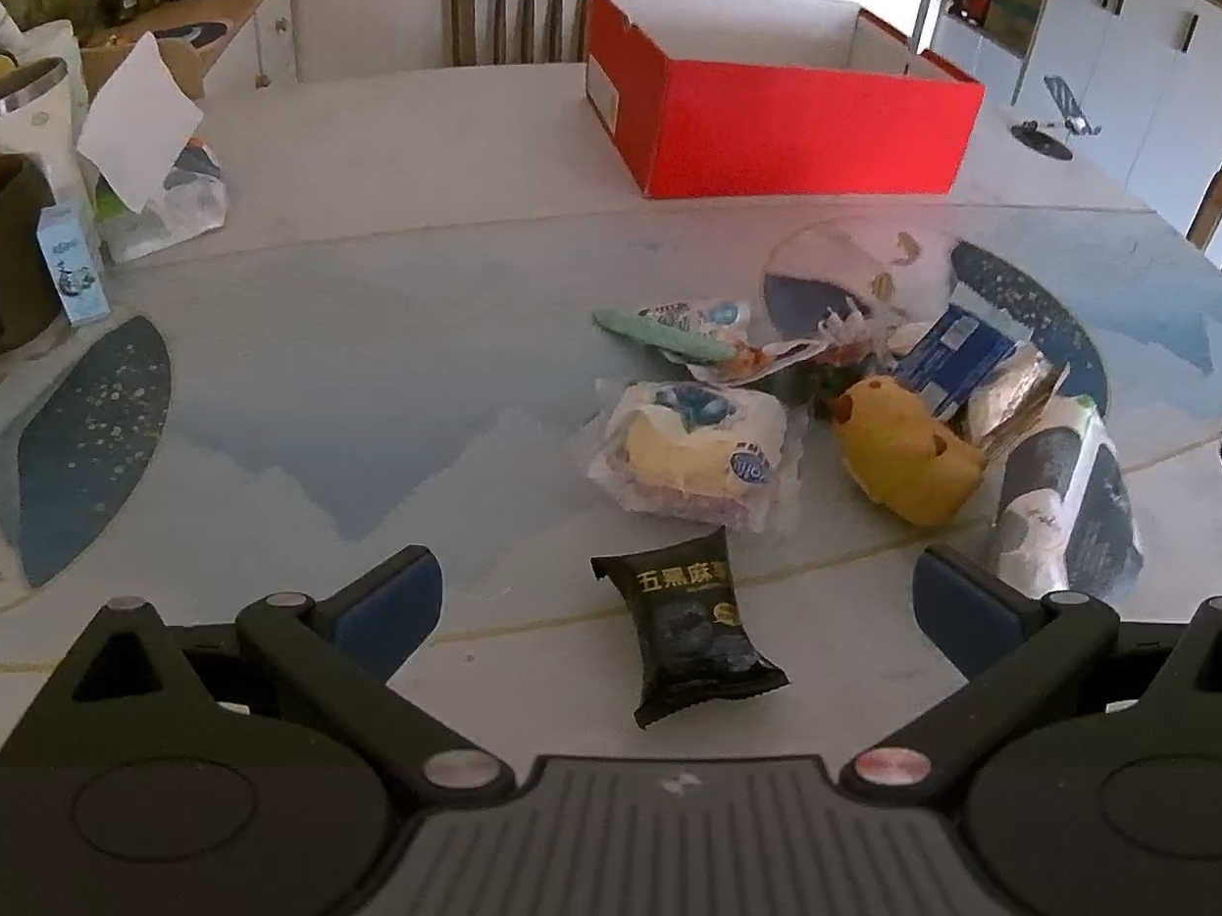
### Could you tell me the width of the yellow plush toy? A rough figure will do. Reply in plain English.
The real width of the yellow plush toy is roughly 5cm.

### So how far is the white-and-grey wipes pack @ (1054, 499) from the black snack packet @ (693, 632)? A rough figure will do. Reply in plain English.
In the real scene, the white-and-grey wipes pack and the black snack packet are separated by 15cm, point to point.

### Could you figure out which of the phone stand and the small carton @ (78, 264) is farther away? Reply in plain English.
Between the phone stand and the small carton @ (78, 264), the more distant from the lens is the phone stand.

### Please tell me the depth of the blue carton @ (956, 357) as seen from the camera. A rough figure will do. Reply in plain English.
Seen from the camera, the blue carton @ (956, 357) lies at a depth of 36cm.

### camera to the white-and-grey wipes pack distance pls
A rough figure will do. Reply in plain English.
The depth of the white-and-grey wipes pack is 25cm.

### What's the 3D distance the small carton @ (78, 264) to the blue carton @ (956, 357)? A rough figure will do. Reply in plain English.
Taking depth into account, the small carton @ (78, 264) and the blue carton @ (956, 357) are 50cm apart.

